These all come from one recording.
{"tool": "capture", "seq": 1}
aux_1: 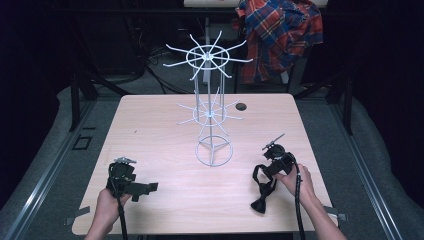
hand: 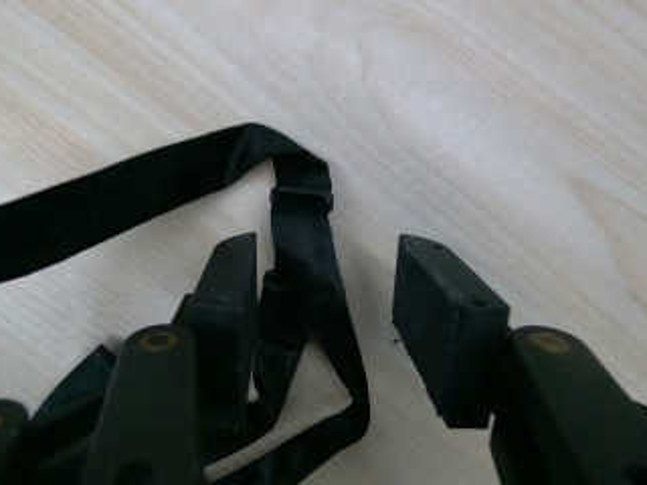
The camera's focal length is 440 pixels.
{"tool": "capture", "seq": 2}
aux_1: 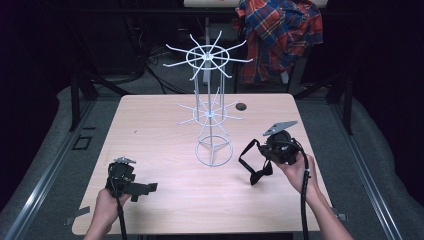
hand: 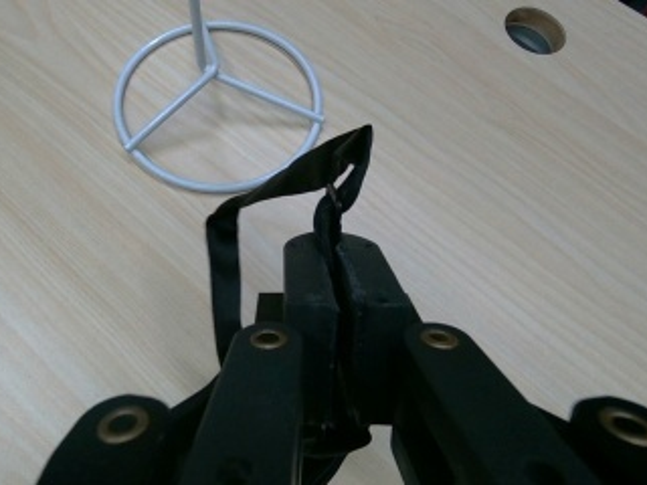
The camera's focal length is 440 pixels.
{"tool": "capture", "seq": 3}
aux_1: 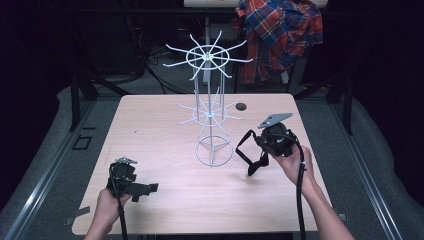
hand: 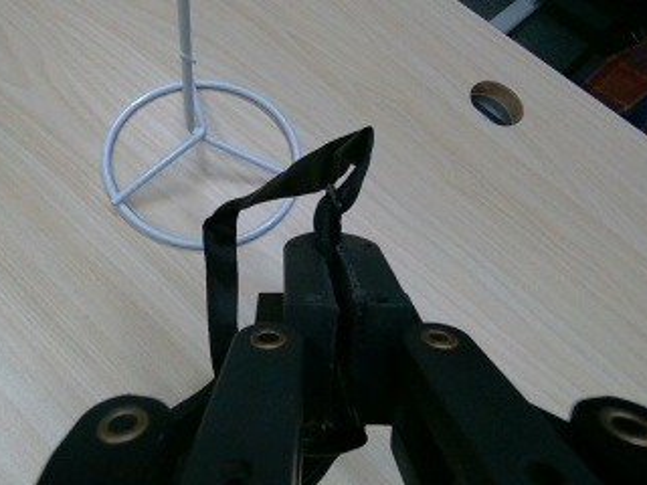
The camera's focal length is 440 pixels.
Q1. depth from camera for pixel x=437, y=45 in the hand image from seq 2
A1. 33.6 cm

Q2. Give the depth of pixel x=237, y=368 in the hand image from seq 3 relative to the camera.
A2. 6.5 cm

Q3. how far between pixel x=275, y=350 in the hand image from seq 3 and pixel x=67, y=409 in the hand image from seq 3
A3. 21.3 cm

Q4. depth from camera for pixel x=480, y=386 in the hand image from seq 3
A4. 6.3 cm

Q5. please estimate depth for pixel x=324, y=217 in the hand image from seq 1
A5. 11.7 cm

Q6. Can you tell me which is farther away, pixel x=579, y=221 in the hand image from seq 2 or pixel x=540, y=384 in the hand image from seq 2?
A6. pixel x=579, y=221 in the hand image from seq 2

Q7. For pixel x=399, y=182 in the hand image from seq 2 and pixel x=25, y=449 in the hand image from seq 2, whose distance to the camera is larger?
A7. pixel x=399, y=182 in the hand image from seq 2

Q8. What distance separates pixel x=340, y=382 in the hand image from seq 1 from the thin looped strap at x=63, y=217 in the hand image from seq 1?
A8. 8.5 cm

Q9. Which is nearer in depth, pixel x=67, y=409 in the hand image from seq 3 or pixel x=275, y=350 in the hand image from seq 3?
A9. pixel x=275, y=350 in the hand image from seq 3

